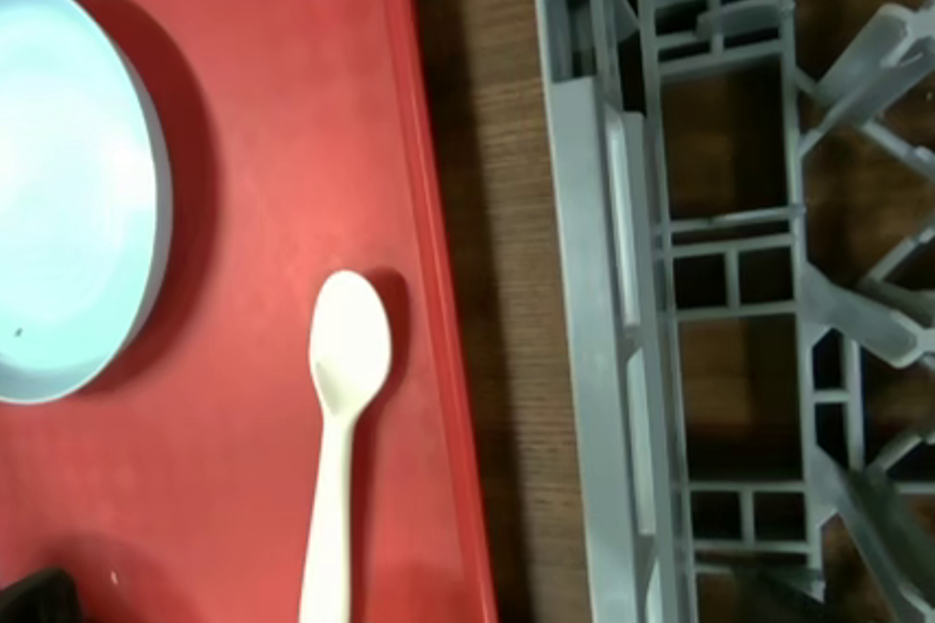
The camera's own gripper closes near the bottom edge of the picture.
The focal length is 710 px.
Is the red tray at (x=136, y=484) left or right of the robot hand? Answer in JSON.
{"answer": "left"}
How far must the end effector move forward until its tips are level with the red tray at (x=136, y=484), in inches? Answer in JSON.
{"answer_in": 8}
